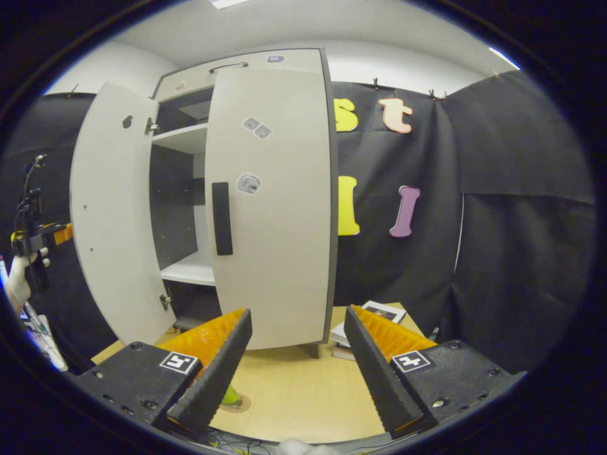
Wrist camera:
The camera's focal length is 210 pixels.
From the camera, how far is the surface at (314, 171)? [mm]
Close to 421 mm.
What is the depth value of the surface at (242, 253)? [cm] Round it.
About 41 cm.
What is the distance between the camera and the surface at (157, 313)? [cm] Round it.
Approximately 46 cm.
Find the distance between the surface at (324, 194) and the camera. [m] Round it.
0.43 m, roughly.
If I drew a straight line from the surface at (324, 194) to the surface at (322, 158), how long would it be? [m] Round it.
~0.09 m
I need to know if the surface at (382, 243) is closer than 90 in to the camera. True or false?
true
